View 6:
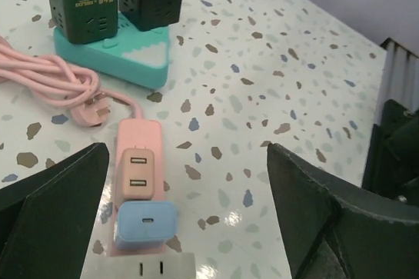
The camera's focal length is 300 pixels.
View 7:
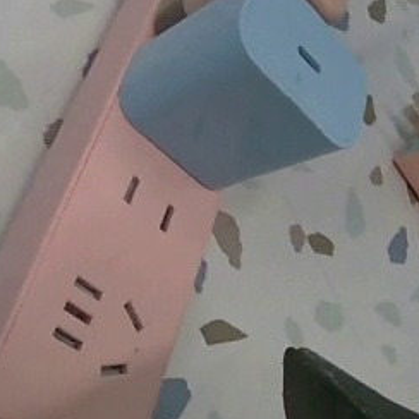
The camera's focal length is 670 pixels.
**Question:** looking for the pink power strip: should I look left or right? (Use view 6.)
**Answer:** left

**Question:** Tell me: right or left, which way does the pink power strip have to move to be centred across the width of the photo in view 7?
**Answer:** right

